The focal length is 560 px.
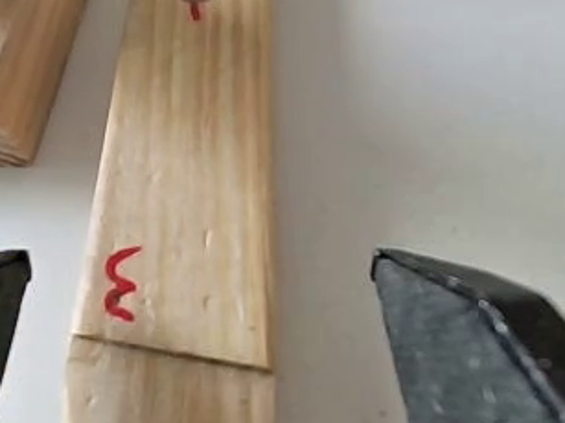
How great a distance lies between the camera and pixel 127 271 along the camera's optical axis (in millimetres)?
102

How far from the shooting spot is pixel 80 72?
0.158 m

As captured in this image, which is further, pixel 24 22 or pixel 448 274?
pixel 24 22

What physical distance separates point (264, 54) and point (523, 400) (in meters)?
0.097

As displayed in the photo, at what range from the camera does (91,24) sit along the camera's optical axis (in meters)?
0.169

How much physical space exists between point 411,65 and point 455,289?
100 millimetres

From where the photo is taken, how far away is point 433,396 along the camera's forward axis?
0.080 m

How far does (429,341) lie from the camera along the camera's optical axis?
82mm

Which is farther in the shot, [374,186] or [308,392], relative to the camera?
[374,186]

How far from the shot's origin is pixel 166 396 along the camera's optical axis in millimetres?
91

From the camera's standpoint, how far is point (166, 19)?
0.139 metres

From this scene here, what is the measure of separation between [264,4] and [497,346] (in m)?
0.107

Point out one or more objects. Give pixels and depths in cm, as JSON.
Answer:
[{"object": "loose leg", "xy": [188, 124], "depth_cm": 12.2}]

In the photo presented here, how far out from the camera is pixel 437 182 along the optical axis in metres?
0.141

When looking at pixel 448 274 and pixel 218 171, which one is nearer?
pixel 448 274

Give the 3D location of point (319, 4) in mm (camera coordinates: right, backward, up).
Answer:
(11, -176, 63)

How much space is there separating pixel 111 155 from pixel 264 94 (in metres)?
0.037

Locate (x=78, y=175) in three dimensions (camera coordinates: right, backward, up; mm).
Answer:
(-53, -140, 9)
